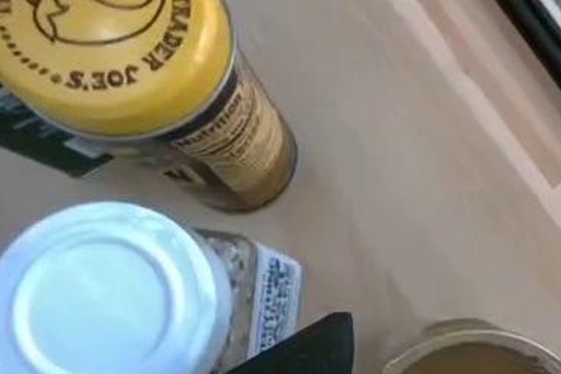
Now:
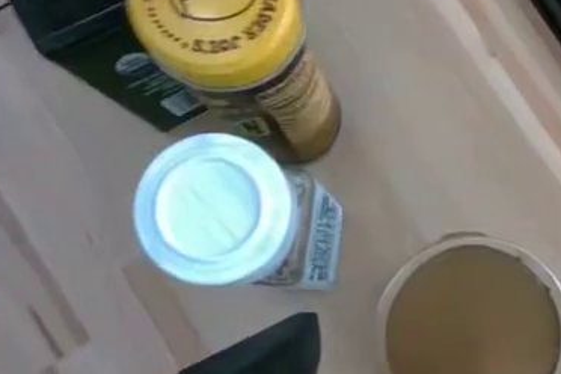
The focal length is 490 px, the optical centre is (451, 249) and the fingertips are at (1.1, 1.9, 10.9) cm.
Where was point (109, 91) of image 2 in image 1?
out of view
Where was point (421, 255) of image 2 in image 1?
[397, 357]
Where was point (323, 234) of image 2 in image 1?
[273, 309]
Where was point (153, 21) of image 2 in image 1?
[7, 46]
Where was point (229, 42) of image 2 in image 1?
[123, 75]
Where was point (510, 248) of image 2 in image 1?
[513, 339]
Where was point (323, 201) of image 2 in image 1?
[271, 267]
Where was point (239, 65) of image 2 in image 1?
[140, 105]
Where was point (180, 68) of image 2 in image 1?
[54, 111]
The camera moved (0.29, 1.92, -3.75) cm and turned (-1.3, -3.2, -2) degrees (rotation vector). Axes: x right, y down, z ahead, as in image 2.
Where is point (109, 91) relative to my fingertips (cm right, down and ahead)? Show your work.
In image 1: out of view, so can't triangulate
Estimated depth ~ 19.7 cm
Right of the camera ~ -14.0 cm
Down from the camera ~ -6.4 cm
From the fingertips = (right, down, depth) - fingertips = (-14.0, -6.4, 19.7) - (1.1, 1.9, 10.9) = (-15.1, -8.3, 8.8) cm
Between the fingers? no
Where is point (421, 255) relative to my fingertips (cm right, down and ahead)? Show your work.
In image 1: (397, 357)
Lens distortion: small
With the camera's turn undone = (397, 357) rotated by (1.3, 3.2, 2) degrees = (421, 343)
Disparity in y = 343 - 255 = 88 px
Pixels from centre = 343 - 249 = 94 px
Depth = (focal length * move down - pixels from centre * move ahead) / disparity = (490 * 1.92 - 94 * (-3.75)) / 88 = (940.8 - (-352.5)) / 88 = 1293.3 / 88 = 14.7 cm
Right of the camera = (x - centre x) * depth / focal length = (421 - 451) * 14.7 / 490 = -0.9 cm
Down from the camera = (y - centre y) * depth / focal length = (255 - 249) * 14.7 / 490 = 0.2 cm
From the fingertips = (right, down, depth) - fingertips = (-0.9, 0.2, 14.7) - (1.1, 1.9, 10.9) = (-2.0, -1.7, 3.8) cm
Between the fingers? no
